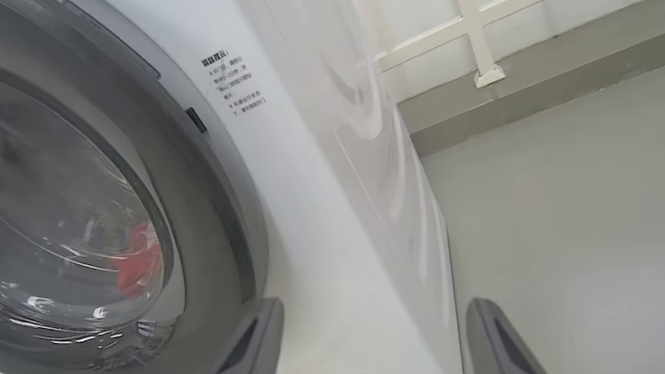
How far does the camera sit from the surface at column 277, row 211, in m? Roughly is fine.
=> 0.40 m.
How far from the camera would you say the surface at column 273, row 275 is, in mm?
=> 440 mm.
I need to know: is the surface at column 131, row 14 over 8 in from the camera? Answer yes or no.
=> Yes.
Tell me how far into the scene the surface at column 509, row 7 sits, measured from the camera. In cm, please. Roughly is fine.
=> 115 cm.
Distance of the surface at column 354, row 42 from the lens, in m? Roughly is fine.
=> 0.64 m.
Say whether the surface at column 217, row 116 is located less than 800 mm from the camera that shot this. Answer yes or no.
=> Yes.
